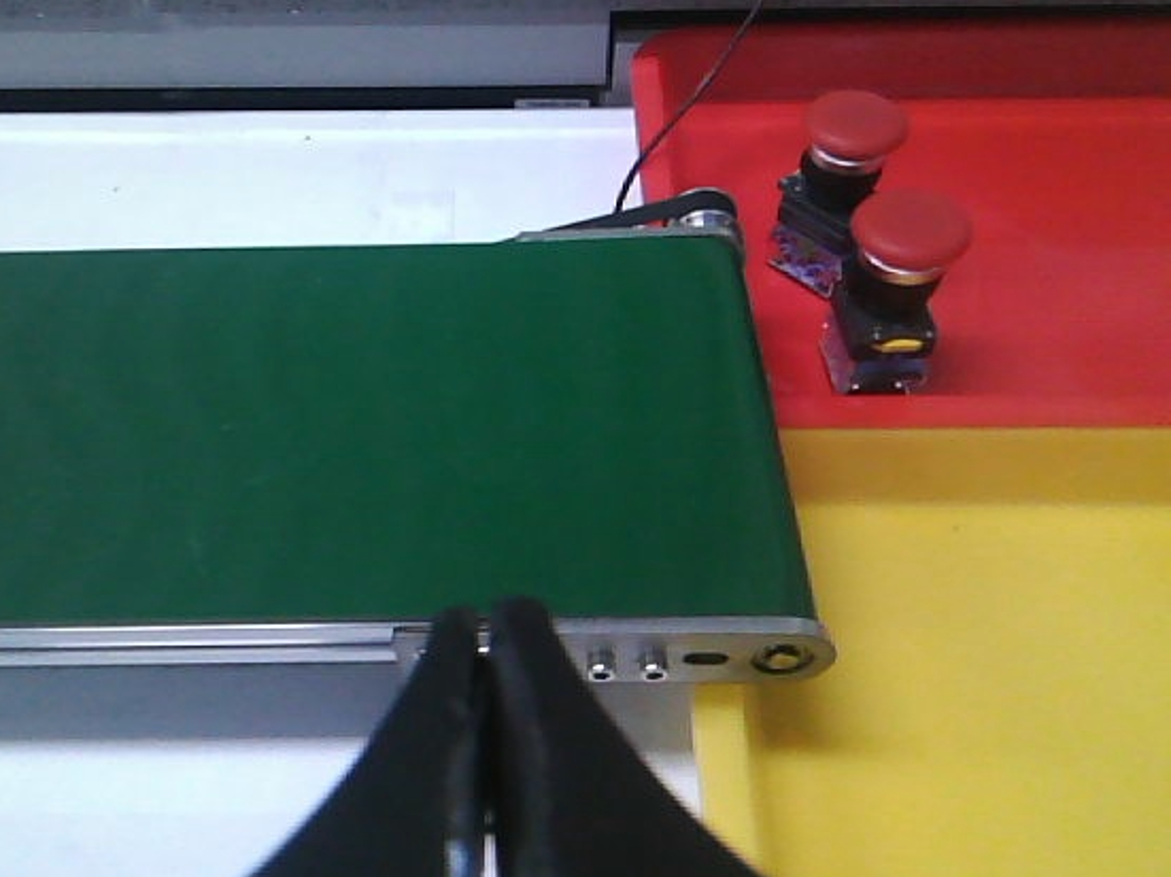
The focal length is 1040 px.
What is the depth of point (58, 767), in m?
0.324
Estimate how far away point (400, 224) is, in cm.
48.6
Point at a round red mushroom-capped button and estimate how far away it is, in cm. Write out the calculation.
Pixel: (853, 126)
Opposite edges: (806, 125), (906, 125)
Apparent size = 906 − 806 = 100 px
True size ≈ 3.6 cm
Distance = focal length × true size / apparent size = 1040 × 3.6 / 100 = 37.4 cm
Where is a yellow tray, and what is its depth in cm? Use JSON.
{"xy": [970, 776], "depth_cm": 30.7}
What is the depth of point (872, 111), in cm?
39.6
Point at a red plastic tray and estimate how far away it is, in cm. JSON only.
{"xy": [1040, 117], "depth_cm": 51.3}
